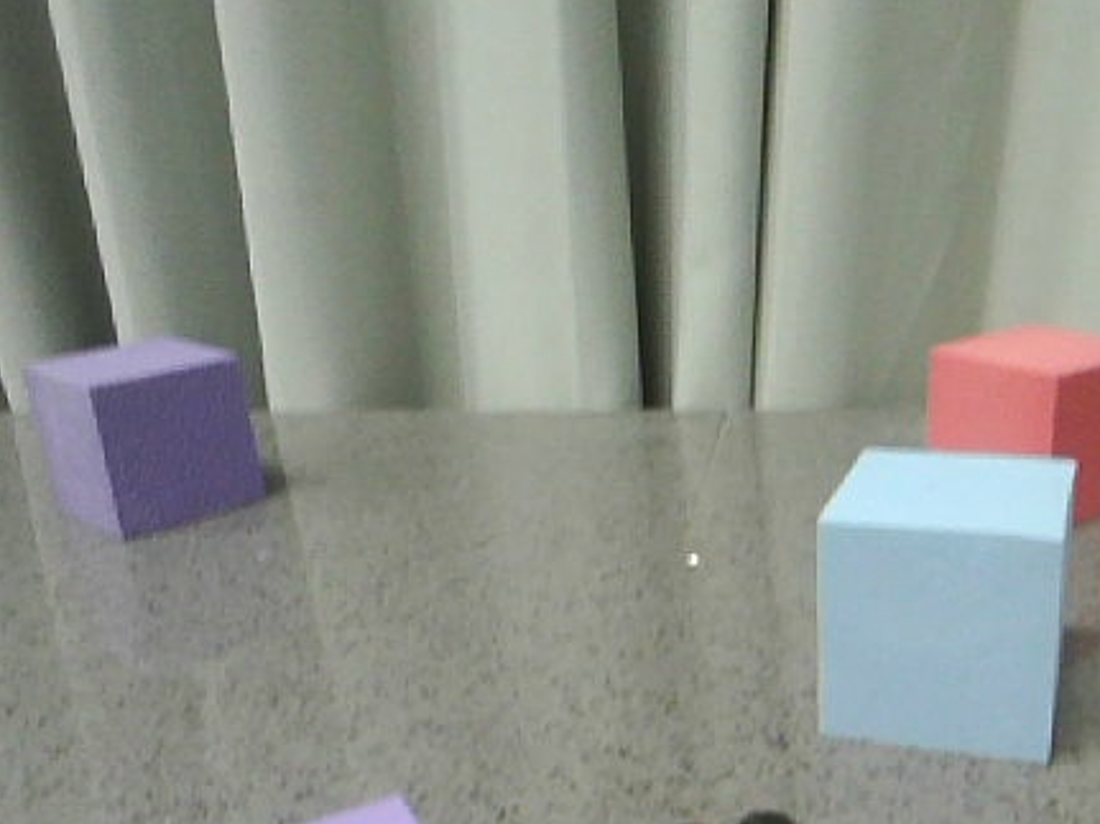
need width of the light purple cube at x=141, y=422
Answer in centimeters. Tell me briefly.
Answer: The light purple cube at x=141, y=422: about 8 centimeters.
